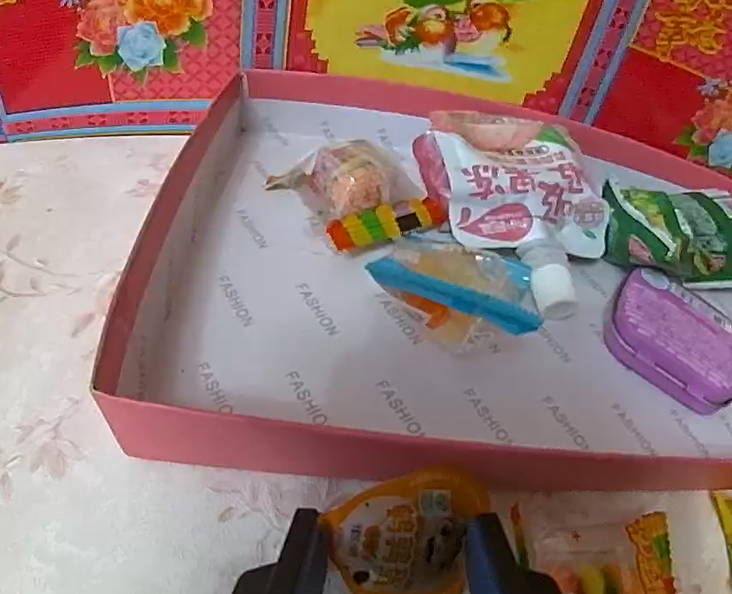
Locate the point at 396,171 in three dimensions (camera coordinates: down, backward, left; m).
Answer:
(-0.048, -0.197, -0.011)

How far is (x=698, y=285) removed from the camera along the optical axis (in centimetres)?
20.9

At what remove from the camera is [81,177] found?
0.208 metres

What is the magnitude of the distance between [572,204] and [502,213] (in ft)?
0.097

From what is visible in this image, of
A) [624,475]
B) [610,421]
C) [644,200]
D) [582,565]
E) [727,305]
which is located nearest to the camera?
[582,565]

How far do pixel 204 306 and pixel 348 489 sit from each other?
75mm

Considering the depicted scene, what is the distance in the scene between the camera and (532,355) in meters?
0.171

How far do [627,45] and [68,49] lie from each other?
0.251m

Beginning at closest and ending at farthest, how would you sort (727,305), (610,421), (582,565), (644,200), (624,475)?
(582,565), (624,475), (610,421), (644,200), (727,305)

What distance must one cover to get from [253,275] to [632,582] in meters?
0.146

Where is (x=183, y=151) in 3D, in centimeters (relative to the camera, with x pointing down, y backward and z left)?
(-5.1, -17.0, 6.2)

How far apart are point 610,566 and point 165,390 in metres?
0.127

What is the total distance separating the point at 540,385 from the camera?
0.535 ft

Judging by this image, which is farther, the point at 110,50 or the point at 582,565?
the point at 110,50

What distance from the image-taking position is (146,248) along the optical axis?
14.4cm

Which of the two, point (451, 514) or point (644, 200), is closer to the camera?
point (451, 514)

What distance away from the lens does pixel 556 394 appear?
0.161 meters

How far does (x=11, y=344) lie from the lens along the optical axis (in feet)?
0.486

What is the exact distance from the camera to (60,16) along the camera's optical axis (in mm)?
186

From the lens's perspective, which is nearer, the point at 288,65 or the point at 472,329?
the point at 472,329

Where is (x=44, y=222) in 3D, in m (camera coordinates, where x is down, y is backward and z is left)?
(-0.036, -0.187, 0.130)

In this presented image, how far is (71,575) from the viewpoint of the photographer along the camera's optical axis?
0.345 feet

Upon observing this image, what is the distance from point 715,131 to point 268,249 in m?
0.232
